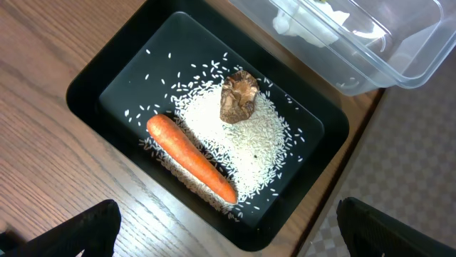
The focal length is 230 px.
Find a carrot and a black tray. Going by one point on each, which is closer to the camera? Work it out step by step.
Carrot: pixel (165, 131), depth ≈ 25.1 cm
Black tray: pixel (178, 27), depth ≈ 29.4 cm
Depths: 25.1 < 29.4
Answer: carrot
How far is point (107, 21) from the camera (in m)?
0.291
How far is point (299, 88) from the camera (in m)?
0.274
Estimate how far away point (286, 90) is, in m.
0.290
